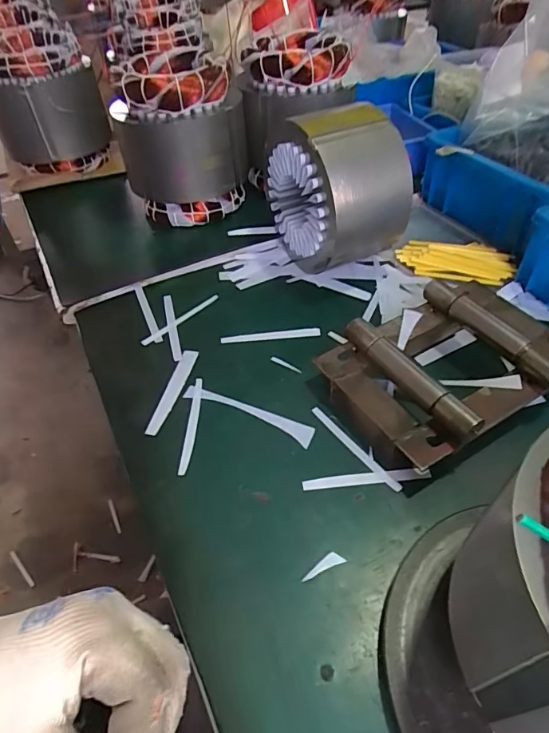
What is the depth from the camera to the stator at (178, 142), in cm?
57.4
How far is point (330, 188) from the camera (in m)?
0.437
